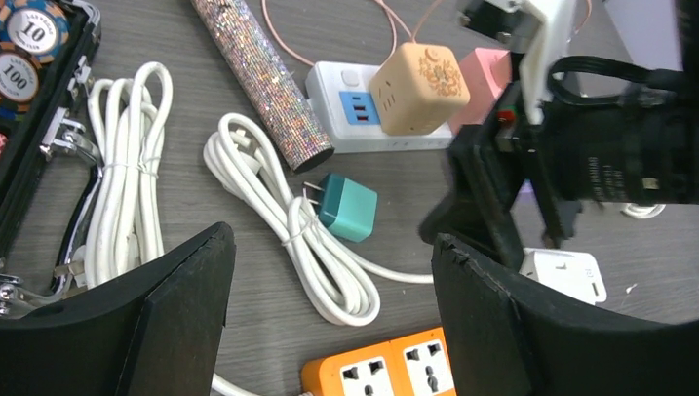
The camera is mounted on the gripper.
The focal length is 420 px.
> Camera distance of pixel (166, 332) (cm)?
Estimated at 9.0cm.
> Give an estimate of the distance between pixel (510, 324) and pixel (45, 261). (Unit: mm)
I'd say 261mm.
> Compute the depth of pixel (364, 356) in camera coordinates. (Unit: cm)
Pixel (364, 356) sits about 27.5cm away.
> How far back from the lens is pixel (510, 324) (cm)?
Somewhere near 8.4cm.
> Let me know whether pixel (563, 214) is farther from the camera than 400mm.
Nope.
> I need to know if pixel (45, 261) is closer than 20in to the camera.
Yep.
